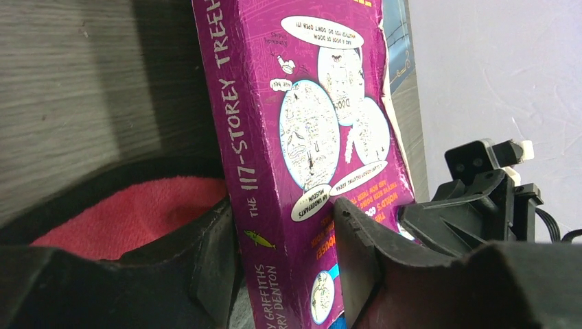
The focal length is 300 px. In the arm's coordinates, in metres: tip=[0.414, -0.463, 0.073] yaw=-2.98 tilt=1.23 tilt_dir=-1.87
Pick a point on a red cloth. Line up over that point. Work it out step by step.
Red cloth: pixel (148, 209)
Where the gripper would land: (285, 201)
Gap right in the picture ≈ -0.052 m
Gap up in the picture ≈ -0.004 m
Picture right, in the arm's axes = (cos(yaw), sin(yaw)) = (cos(-2.98), sin(-2.98)) = (-0.987, -0.161)
Picture up, in the arm's axes = (-sin(yaw), cos(yaw)) = (0.161, -0.987)
Move = gap right × picture right + gap up × picture up = -0.052 × (-0.987, -0.161) + (-0.004) × (0.161, -0.987) = (0.051, 0.012) m
Goal = tip + move = (0.414, -0.463) + (0.051, 0.012) = (0.465, -0.451) m
Length of the move = √(0.051² + 0.012²) = 0.052 m
Lined up before moving (within 0.02 m)? 0.052 ≥ 0.02, so no
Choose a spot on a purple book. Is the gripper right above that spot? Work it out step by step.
Purple book: pixel (294, 53)
Where the gripper would land: (285, 201)
Gap right in the picture ≈ -0.022 m, after correcting for the viewing angle (in raw pixels, the point is right of the landing spot)
Gap up in the picture ≈ 0.063 m
Picture right, in the arm's axes = (cos(yaw), sin(yaw)) = (cos(-2.98), sin(-2.98)) = (-0.987, -0.161)
Picture up, in the arm's axes = (-sin(yaw), cos(yaw)) = (0.161, -0.987)
Move = gap right × picture right + gap up × picture up = -0.022 × (-0.987, -0.161) + 0.063 × (0.161, -0.987) = (0.032, -0.059) m
Goal = tip + move = (0.414, -0.463) + (0.032, -0.059) = (0.446, -0.522) m
Length of the move = √(0.032² + (-0.059)²) = 0.067 m
Lined up (within 0.02 m)? 0.067 ≥ 0.02, so no
